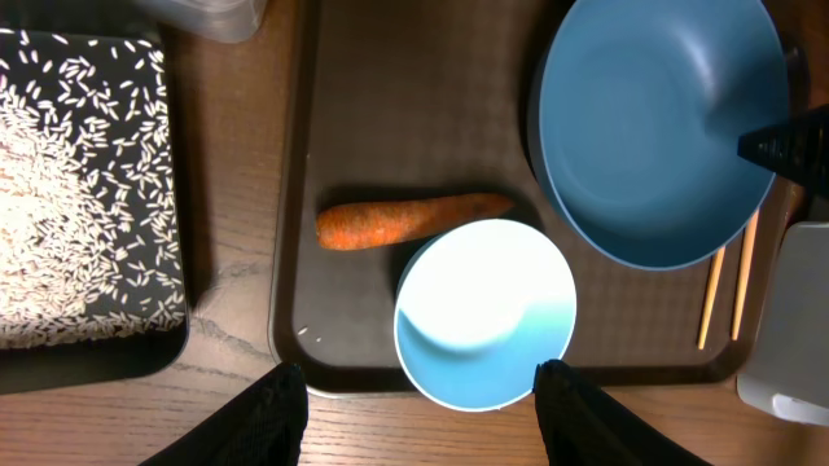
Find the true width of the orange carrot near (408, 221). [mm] Roughly 24 mm.
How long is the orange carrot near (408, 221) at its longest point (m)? My estimate is 0.125 m.
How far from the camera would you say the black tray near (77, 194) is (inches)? The depth is 9.0 in.
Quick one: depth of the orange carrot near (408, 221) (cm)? Around 25.7 cm.
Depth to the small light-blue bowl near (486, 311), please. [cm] Close to 30.6 cm.
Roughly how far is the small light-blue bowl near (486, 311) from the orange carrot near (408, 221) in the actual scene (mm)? approx 98 mm
